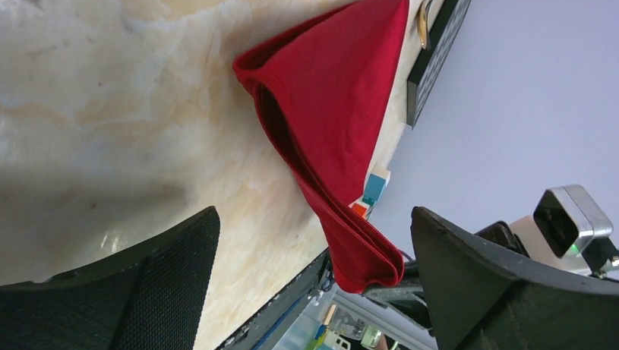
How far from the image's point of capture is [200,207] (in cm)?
16.3

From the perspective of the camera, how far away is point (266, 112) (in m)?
0.15

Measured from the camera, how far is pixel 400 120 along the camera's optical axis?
69.1 cm

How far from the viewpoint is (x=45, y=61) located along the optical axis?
77 mm

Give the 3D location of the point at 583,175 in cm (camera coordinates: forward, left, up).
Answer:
(73.9, -63.4, -0.2)

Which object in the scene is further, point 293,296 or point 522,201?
point 522,201

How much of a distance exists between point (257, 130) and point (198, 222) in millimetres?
72

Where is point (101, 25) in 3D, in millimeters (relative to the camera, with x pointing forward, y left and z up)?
(85, 54, 39)

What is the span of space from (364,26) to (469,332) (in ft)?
0.68

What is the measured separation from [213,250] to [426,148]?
809 millimetres

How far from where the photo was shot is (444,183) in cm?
85.5

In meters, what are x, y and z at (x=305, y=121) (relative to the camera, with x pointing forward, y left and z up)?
(0.218, 0.002, 0.035)

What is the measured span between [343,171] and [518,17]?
732 mm

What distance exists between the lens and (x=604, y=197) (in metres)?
0.72

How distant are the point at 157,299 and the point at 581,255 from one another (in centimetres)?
27.4

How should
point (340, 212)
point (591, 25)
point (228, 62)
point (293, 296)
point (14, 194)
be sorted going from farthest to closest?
point (591, 25), point (293, 296), point (340, 212), point (228, 62), point (14, 194)

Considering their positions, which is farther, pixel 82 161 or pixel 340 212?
pixel 340 212

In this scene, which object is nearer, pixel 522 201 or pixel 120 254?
pixel 120 254

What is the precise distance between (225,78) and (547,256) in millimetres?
263

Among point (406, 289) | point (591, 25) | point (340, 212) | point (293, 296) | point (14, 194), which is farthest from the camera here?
point (591, 25)

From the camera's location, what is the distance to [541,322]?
0.06 meters

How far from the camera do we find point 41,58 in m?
0.08

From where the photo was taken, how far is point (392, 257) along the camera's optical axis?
0.23 metres
